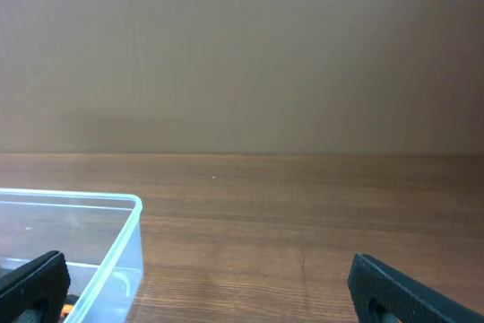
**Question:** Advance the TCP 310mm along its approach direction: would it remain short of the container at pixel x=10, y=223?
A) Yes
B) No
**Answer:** B

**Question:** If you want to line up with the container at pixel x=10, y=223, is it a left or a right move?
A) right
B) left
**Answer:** B

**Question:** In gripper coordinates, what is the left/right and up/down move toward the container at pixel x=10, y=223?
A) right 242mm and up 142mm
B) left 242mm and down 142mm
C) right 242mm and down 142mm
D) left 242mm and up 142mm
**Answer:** B

